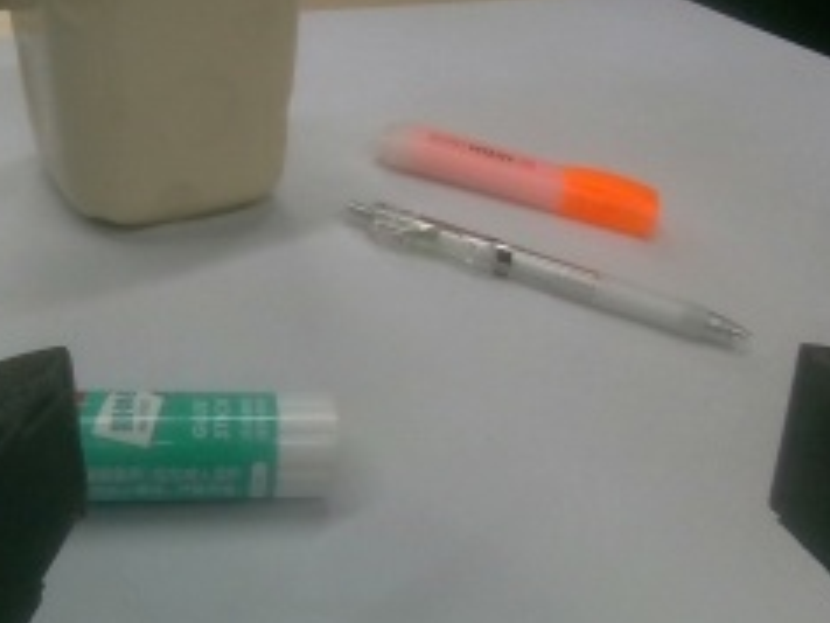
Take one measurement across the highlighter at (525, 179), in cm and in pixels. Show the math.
Physical size ≈ 11.5 cm
Endpoints: (383, 144), (655, 211)
Size in pixels = √((655 - 383)² + (211 - 144)²) = 280 px
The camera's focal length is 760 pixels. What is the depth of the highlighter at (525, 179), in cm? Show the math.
Distance from the camera = focal length × physical size / size in pixels = 760 × 11.5 / 280 = 31.2 cm
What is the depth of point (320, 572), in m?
0.17
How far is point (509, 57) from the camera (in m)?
0.46
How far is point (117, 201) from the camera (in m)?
0.25
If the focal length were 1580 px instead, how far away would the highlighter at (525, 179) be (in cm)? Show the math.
Distance from the camera = focal length × physical size / size in pixels = 1580 × 11.5 / 280 = 64.9 cm
